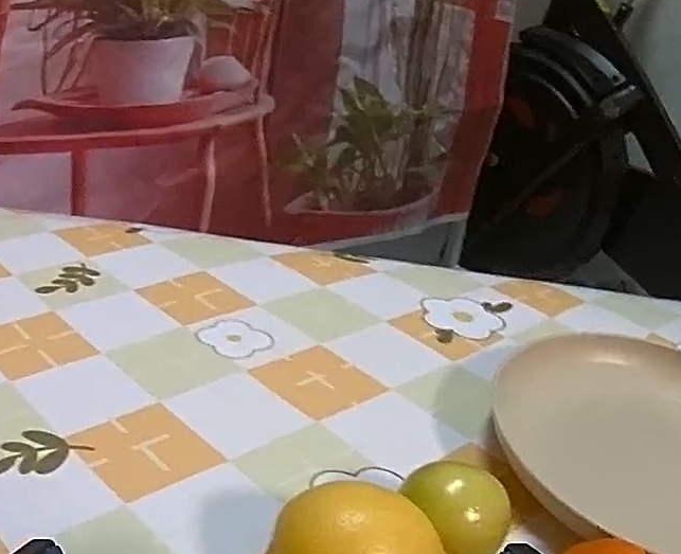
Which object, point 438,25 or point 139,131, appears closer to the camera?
point 139,131

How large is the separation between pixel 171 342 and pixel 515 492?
0.670 feet

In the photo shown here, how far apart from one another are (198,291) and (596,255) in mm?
1208

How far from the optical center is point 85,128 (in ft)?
2.953

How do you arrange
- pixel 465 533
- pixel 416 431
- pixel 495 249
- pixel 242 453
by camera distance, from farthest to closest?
pixel 495 249 > pixel 416 431 > pixel 242 453 > pixel 465 533

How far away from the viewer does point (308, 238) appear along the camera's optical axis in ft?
4.077

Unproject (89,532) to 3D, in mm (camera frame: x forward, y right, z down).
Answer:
(298, -101, 102)

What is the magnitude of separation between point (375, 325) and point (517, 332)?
0.096m

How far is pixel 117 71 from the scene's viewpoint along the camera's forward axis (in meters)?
0.896

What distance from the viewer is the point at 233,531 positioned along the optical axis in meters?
0.313

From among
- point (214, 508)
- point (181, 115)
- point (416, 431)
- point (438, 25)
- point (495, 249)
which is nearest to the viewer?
point (214, 508)

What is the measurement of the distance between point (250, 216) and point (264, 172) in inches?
2.68

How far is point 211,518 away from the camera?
1.042ft

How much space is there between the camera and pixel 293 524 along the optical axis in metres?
0.259

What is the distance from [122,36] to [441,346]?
1.986 ft

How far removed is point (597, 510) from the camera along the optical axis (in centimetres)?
35.1

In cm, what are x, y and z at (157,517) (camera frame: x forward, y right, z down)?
(31.3, -7.6, 9.9)

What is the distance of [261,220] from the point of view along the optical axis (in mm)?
1153

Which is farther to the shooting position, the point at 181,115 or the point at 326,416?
the point at 181,115

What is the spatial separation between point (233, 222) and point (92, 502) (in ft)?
2.709

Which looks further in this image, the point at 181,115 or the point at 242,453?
the point at 181,115

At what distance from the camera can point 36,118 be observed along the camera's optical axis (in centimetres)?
84.9

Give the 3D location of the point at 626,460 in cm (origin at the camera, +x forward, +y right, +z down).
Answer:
(39.0, 15.1, 9.2)
